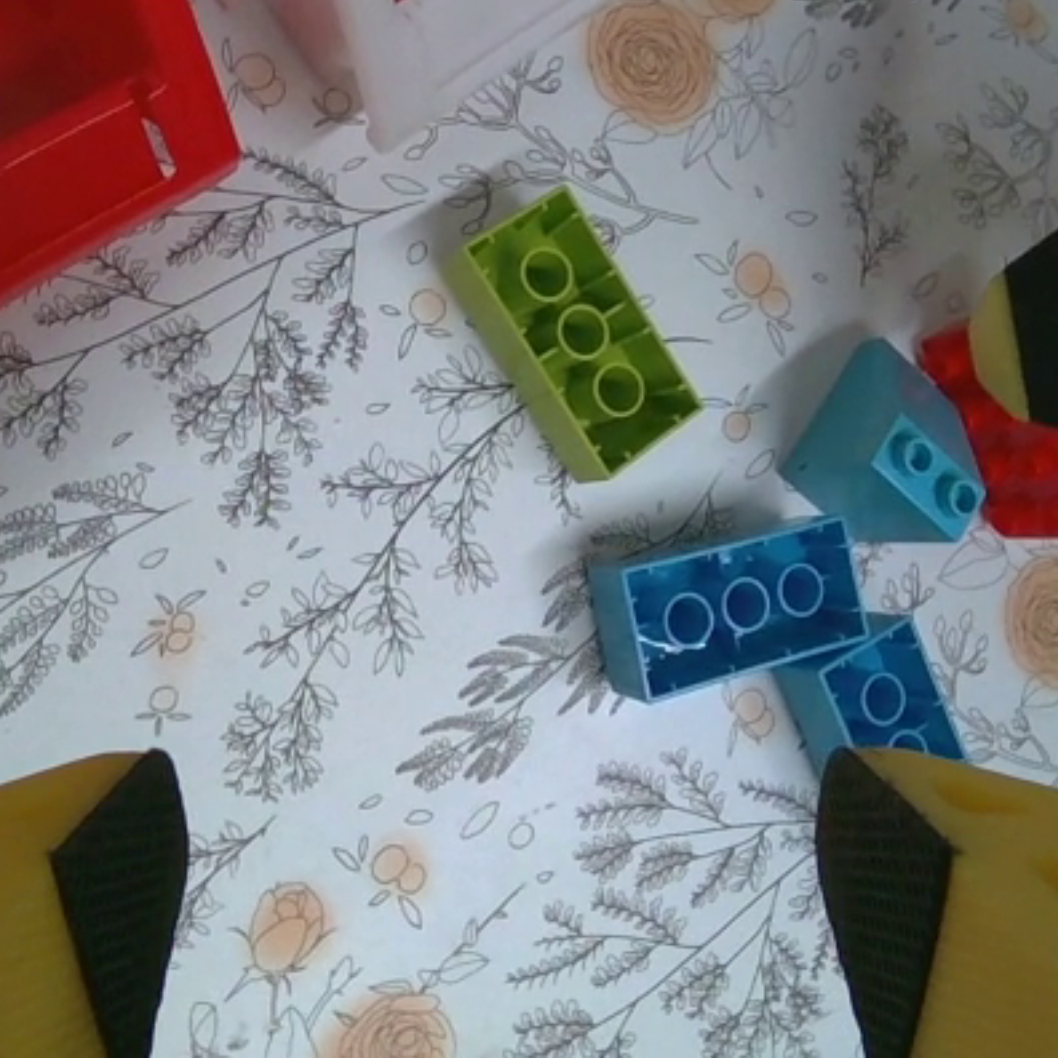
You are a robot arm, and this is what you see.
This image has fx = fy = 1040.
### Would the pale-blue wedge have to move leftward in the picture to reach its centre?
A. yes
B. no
A

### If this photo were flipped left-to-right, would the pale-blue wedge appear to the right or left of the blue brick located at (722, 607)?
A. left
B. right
A

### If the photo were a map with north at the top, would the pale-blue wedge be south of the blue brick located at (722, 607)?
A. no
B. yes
A

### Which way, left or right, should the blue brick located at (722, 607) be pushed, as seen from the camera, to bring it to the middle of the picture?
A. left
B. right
A

